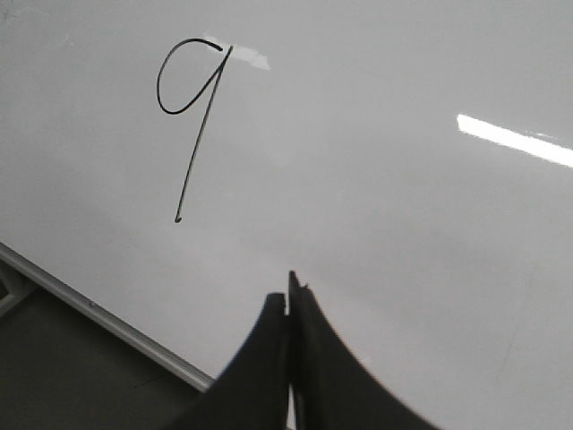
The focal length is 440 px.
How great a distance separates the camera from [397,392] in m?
0.34

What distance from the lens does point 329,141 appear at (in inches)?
13.56

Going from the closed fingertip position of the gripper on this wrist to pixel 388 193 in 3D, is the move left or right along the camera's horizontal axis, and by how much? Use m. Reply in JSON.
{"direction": "right", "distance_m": 0.075}

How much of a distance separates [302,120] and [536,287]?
8.02 inches

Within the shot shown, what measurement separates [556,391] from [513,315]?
56mm

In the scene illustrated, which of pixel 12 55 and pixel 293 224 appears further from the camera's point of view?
pixel 12 55

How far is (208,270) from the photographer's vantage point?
0.41 m

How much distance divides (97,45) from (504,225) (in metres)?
0.39

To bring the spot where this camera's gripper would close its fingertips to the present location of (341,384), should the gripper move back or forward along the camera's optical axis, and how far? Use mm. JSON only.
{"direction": "back", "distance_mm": 44}

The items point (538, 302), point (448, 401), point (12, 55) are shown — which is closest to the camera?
point (538, 302)

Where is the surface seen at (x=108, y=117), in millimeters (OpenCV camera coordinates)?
(-171, -85, 435)

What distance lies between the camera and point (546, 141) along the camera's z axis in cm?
28.5

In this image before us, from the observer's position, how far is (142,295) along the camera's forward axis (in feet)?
1.45

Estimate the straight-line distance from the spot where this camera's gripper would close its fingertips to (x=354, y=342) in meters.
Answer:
0.25

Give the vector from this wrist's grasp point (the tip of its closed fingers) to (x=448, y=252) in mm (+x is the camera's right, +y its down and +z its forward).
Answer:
(115, 2, 198)

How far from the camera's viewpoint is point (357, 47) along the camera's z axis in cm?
32.9

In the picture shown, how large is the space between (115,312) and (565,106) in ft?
1.41

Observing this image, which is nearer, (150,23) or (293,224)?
(293,224)

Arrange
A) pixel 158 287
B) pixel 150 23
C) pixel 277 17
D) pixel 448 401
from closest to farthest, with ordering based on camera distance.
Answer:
pixel 448 401, pixel 277 17, pixel 150 23, pixel 158 287

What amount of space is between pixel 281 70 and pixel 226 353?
0.836 ft

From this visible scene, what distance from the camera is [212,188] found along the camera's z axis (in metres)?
0.40

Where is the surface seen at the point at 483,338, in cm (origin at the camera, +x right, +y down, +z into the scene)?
(14.0, 9.3, 31.0)

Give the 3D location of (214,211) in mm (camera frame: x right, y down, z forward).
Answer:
(-62, 6, 397)

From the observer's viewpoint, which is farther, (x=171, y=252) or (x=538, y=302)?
(x=171, y=252)

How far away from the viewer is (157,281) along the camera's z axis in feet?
1.42

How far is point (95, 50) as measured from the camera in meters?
0.43

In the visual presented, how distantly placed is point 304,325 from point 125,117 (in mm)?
385
